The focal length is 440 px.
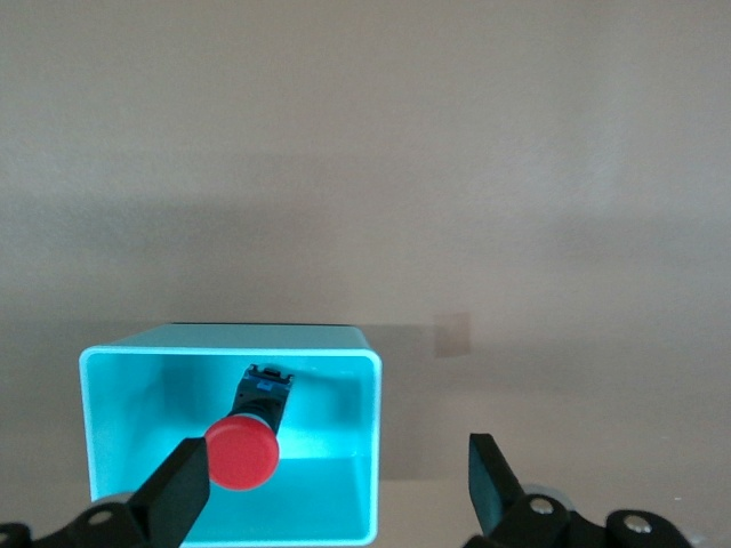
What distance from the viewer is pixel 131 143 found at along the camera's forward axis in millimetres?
259

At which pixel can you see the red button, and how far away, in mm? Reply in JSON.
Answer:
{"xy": [242, 451], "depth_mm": 208}

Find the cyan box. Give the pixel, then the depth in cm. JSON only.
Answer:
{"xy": [229, 339], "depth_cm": 23.4}

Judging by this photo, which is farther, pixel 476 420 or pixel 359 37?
pixel 476 420

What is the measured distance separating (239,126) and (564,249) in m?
0.22

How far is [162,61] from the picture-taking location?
25.3 cm

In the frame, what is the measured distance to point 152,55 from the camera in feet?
0.83

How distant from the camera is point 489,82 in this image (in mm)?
264

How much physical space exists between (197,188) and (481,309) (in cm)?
19.2

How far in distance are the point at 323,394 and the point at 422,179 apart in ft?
0.50

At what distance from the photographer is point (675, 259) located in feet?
0.94

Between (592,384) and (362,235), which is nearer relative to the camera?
(362,235)

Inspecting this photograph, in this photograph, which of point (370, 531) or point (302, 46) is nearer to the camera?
point (370, 531)

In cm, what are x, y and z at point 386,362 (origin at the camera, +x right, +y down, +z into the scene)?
(1.1, 5.5, 29.0)

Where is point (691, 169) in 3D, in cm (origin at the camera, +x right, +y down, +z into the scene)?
(20.5, -7.0, 27.8)

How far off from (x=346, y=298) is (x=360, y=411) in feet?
0.24

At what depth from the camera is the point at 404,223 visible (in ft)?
0.90

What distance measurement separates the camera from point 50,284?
270 millimetres

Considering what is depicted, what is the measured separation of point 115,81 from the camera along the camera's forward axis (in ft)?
0.83
